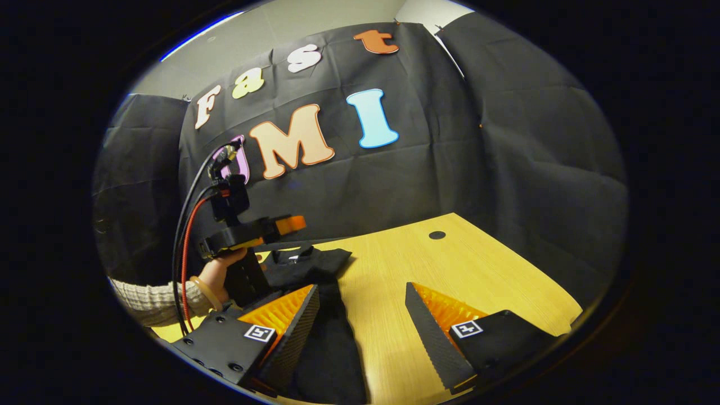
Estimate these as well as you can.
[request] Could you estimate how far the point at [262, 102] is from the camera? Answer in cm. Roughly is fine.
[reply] approximately 65 centimeters
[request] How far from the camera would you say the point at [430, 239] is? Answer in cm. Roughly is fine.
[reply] approximately 50 centimeters
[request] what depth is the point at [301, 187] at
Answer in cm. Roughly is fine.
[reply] approximately 77 centimeters
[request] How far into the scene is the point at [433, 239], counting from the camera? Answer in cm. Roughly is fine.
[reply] approximately 50 centimeters
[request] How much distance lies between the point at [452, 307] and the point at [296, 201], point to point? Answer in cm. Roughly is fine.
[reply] approximately 79 centimeters
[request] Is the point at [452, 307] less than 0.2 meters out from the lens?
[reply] yes
